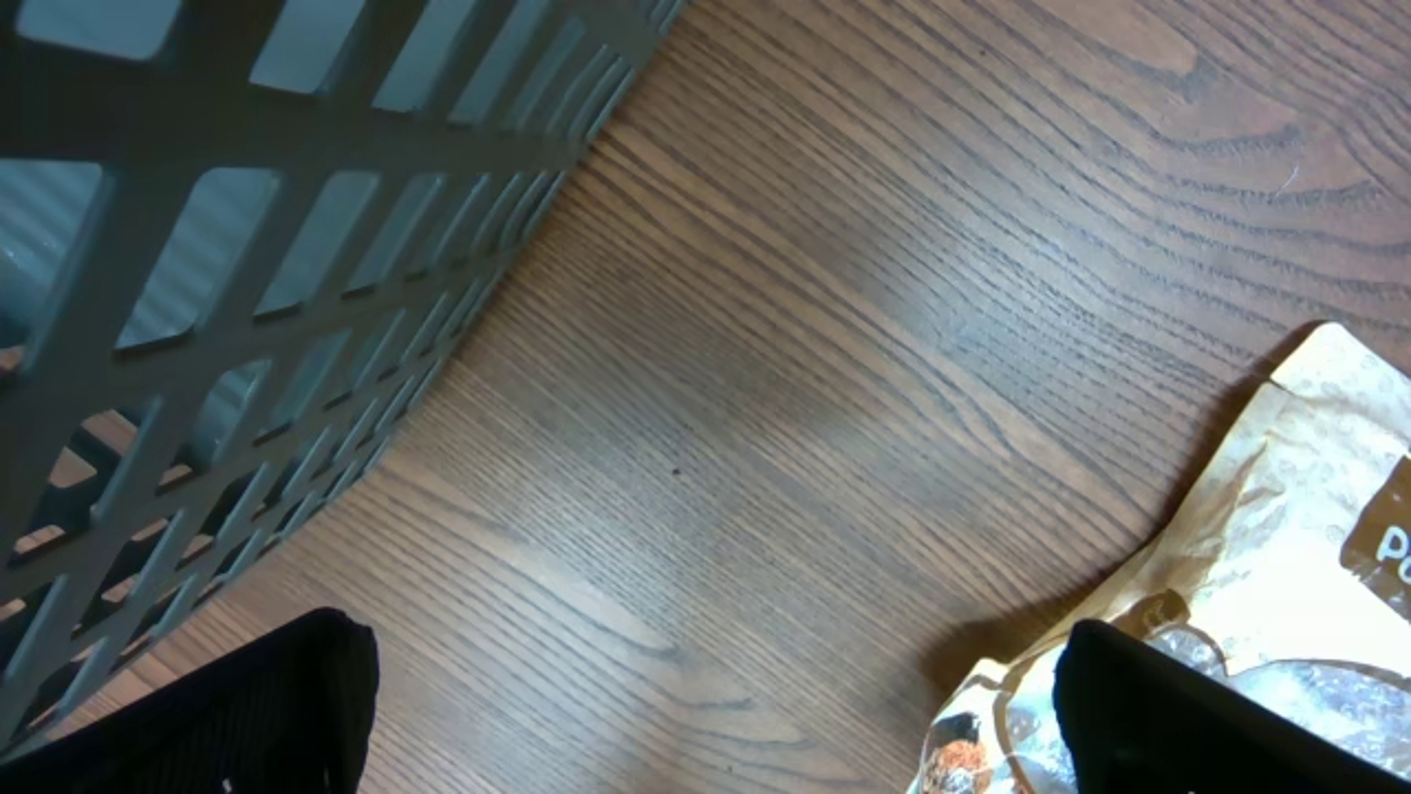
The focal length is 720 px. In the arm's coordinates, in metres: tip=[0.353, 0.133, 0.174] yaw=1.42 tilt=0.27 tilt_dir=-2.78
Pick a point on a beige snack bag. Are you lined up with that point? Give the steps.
Beige snack bag: at (1262, 592)
Spot straight below the gripper: (770, 383)
Error right in the picture ≈ 0.163 m
Error up in the picture ≈ -0.057 m
Picture right, in the arm's axes = (cos(yaw), sin(yaw)) = (cos(1.42), sin(1.42)) = (0.150, 0.989)
Picture up, in the arm's axes = (-sin(yaw), cos(yaw)) = (-0.989, 0.150)
Move = error right × picture right + error up × picture up = 0.163 × (0.150, 0.989) + (-0.057) × (-0.989, 0.150) = (0.081, 0.153) m
Target = tip + move = (0.353, 0.133) + (0.081, 0.153) = (0.434, 0.286) m
Length of the move = √(0.081² + 0.153²) = 0.173 m
Lined up (within 0.02 m)? 0.173 ≥ 0.02, so no
